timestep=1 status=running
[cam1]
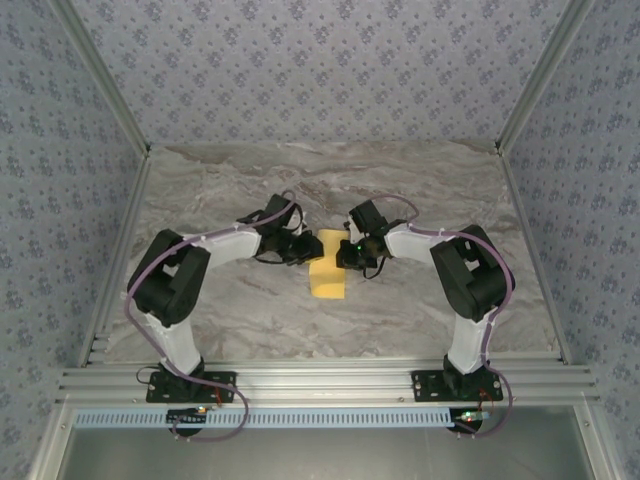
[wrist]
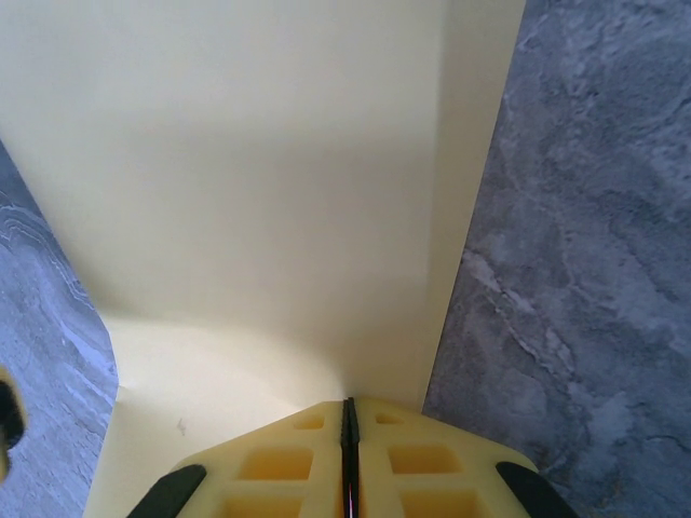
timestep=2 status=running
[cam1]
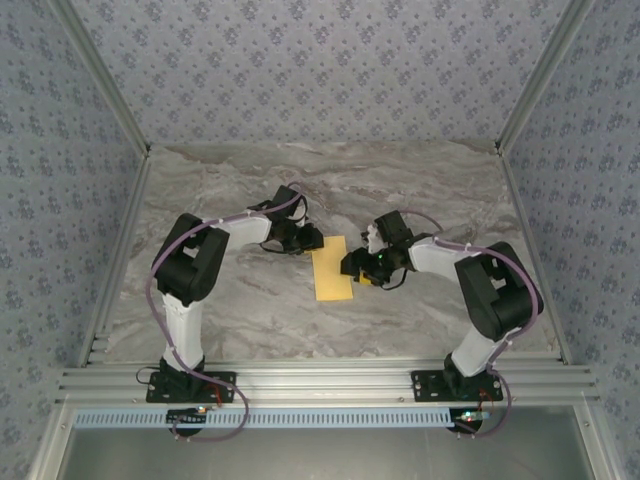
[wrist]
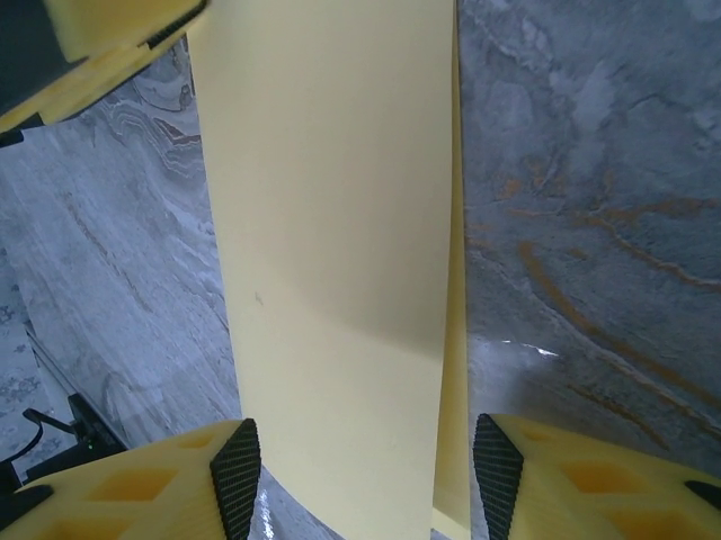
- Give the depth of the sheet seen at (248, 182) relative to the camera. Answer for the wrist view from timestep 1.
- About 93 mm.
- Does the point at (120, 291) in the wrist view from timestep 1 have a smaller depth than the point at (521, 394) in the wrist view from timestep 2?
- No.
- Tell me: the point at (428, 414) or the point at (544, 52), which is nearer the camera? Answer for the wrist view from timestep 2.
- The point at (544, 52).
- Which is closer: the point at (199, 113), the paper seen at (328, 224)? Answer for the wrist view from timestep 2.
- The paper seen at (328, 224).
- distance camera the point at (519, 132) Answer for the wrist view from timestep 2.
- About 77 mm.
